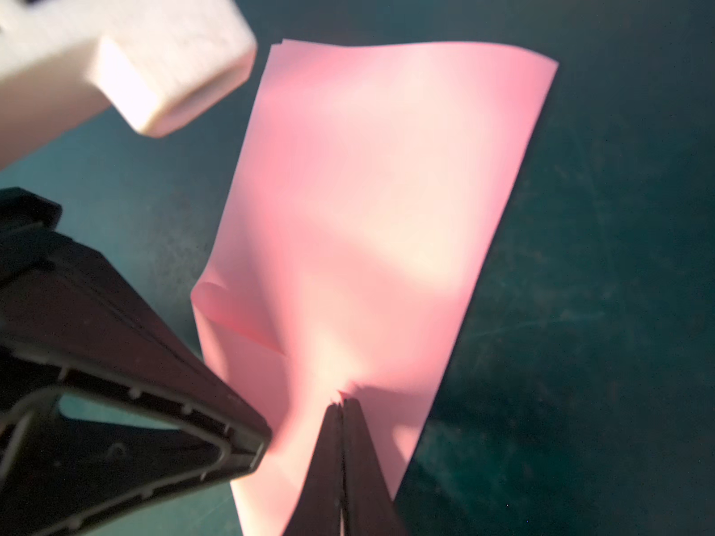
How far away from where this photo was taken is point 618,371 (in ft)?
0.250

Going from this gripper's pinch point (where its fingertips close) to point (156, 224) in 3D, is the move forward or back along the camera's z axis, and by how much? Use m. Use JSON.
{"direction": "forward", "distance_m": 0.040}

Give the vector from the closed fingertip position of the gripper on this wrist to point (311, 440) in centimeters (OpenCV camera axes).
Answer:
(-0.8, 1.0, 0.7)

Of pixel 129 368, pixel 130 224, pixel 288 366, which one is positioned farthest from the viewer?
pixel 130 224

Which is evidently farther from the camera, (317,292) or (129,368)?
(317,292)

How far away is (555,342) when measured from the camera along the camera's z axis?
0.264 ft

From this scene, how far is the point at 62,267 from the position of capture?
70mm

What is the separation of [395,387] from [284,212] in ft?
0.221

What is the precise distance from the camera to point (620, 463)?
0.251 feet

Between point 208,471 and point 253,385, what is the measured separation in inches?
1.13

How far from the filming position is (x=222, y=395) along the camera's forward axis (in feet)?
0.290

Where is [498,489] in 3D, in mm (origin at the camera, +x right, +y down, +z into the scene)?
(37, 54, 85)

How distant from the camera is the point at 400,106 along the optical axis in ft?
0.305

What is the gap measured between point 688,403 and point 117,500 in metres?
0.136

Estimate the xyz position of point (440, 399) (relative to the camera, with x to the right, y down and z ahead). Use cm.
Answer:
(2.3, 3.5, 9.0)

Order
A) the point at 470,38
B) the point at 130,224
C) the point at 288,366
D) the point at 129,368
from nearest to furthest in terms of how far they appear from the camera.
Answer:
the point at 129,368, the point at 470,38, the point at 288,366, the point at 130,224

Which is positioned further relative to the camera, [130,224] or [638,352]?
[130,224]

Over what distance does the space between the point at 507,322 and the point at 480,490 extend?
0.043 meters

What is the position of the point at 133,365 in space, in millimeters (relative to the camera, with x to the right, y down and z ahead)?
(-52, 21, 68)

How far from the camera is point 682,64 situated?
71 millimetres

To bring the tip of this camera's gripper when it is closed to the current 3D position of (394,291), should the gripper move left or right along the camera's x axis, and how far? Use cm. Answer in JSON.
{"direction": "right", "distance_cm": 1.9}

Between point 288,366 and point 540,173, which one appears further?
point 288,366

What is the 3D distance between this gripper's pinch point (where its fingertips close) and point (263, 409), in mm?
30

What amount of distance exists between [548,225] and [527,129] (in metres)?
0.025

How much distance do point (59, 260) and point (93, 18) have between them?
54mm

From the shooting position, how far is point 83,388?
0.062m

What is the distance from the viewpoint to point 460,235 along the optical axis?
0.088 metres
